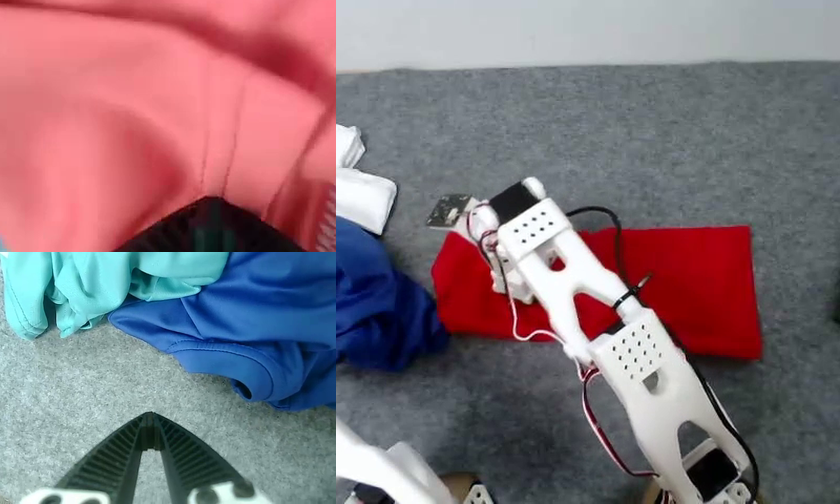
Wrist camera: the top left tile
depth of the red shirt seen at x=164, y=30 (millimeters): 105
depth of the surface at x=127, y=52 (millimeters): 109
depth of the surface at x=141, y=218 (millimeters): 125
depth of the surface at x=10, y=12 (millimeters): 109
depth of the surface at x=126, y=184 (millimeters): 121
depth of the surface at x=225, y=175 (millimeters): 118
